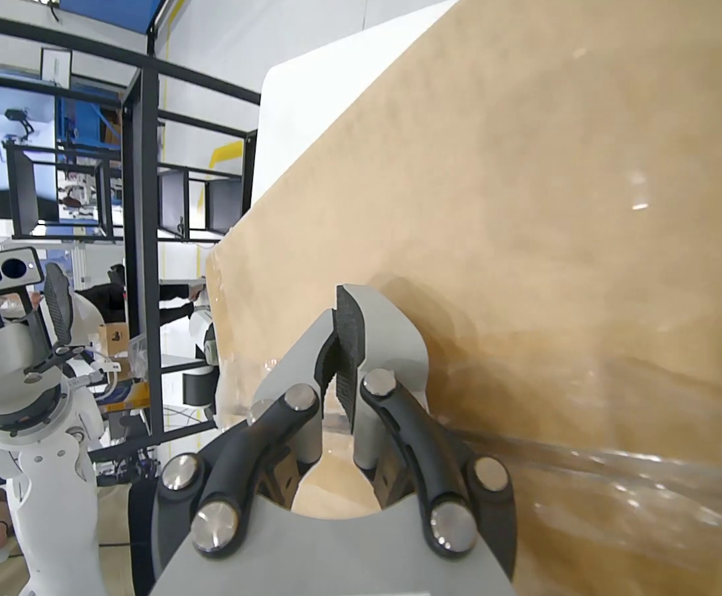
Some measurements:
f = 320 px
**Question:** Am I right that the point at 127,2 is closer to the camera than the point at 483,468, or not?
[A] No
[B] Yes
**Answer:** A

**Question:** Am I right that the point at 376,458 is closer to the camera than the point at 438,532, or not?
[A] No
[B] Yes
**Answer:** A

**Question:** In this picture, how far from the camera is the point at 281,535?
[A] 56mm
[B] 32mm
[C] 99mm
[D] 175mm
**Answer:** A

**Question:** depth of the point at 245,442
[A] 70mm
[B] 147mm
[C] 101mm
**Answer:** A

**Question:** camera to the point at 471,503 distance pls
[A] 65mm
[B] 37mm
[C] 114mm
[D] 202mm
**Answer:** A

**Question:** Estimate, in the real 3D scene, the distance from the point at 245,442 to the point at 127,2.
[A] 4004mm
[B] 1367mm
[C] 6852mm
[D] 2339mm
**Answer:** A

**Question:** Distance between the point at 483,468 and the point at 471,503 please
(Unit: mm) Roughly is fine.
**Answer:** 7mm

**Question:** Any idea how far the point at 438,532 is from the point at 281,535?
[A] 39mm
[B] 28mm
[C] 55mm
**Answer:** B

